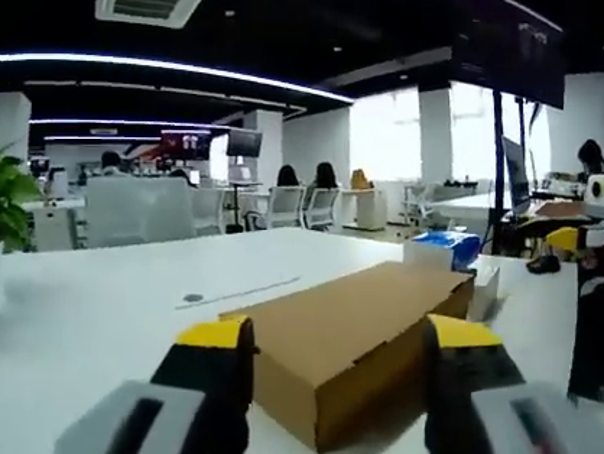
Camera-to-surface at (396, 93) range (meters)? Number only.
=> 4.94
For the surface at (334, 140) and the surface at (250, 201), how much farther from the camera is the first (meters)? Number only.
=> 1.86
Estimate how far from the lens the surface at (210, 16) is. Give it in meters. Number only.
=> 2.63
